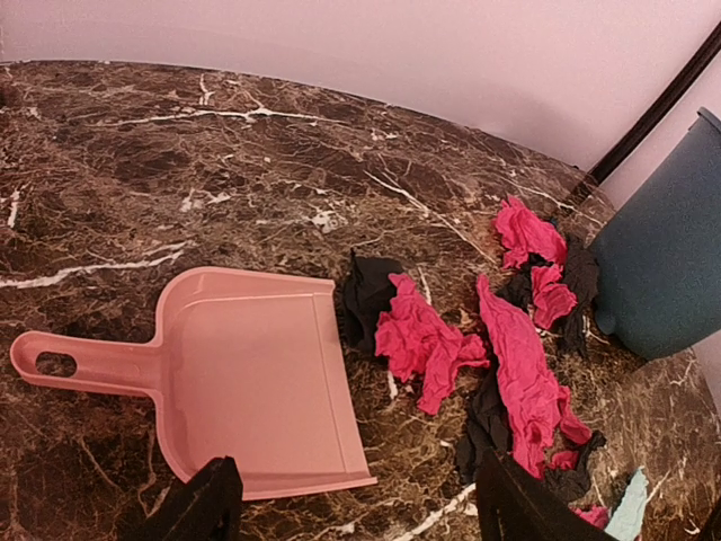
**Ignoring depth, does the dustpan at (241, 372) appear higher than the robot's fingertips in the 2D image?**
yes

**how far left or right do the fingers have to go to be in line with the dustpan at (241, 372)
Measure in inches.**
left: 3 inches

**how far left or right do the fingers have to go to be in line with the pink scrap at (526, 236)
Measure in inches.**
right: 8 inches

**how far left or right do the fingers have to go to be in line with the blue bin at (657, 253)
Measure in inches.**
right: 13 inches

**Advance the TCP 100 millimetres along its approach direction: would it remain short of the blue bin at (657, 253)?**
yes

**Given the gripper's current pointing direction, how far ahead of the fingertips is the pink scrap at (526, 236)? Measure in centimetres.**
~33 centimetres

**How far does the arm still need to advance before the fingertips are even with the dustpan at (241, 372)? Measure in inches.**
~5 inches

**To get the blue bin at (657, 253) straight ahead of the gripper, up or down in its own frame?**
down

